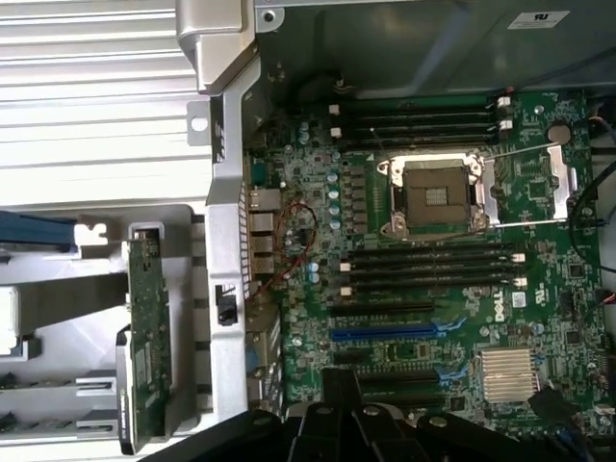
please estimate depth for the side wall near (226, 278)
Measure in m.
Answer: Somewhere near 0.186 meters.
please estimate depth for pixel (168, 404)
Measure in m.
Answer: Somewhere near 0.314 meters.
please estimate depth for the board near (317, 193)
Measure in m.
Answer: Somewhere near 0.339 meters.
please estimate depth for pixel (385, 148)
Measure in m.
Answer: Somewhere near 0.341 meters.
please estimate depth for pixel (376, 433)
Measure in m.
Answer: Somewhere near 0.094 meters.
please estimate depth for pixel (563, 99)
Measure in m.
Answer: Somewhere near 0.343 meters.
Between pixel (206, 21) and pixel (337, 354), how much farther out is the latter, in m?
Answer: Estimated 0.141 meters.
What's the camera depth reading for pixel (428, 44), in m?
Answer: Pixel (428, 44) sits about 0.260 meters away.
